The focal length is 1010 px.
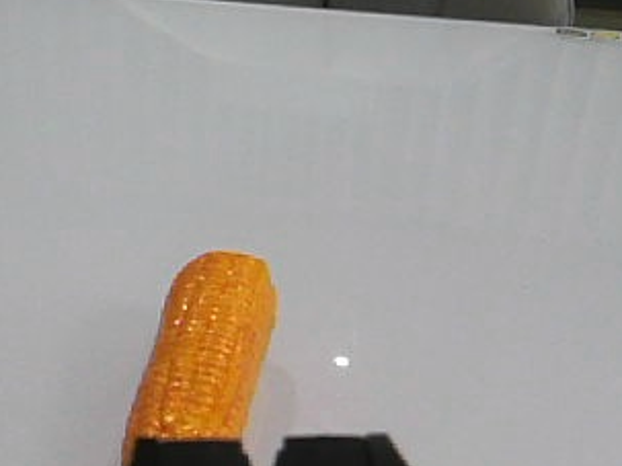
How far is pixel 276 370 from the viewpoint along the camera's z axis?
1.373ft

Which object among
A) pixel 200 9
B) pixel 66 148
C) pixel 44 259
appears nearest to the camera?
pixel 44 259

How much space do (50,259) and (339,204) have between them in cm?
16.5

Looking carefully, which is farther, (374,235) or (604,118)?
(604,118)

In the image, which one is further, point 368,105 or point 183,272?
point 368,105

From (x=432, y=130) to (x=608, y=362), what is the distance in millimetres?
257

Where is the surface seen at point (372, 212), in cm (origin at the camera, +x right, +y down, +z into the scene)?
(3.3, -1.1, 55.5)

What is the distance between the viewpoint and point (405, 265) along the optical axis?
50.6 cm

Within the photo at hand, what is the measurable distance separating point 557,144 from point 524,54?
181 mm

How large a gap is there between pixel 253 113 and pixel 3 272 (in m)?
0.248

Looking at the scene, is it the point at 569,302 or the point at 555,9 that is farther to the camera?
the point at 555,9

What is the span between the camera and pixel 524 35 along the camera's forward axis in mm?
869

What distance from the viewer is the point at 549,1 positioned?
922 millimetres

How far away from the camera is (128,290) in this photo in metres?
0.461

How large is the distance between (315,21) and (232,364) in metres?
0.545

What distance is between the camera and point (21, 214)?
1.693 ft

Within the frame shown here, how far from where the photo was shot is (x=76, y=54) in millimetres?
739

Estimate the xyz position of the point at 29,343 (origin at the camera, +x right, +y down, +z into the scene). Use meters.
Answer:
(-0.118, 0.047, 0.419)

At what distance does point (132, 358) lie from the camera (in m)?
0.417

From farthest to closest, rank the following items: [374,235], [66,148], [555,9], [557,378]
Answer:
[555,9], [66,148], [374,235], [557,378]

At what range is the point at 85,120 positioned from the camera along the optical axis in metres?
0.632

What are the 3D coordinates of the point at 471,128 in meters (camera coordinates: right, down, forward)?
(0.106, -0.069, 0.678)

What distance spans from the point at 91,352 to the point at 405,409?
13.1 cm
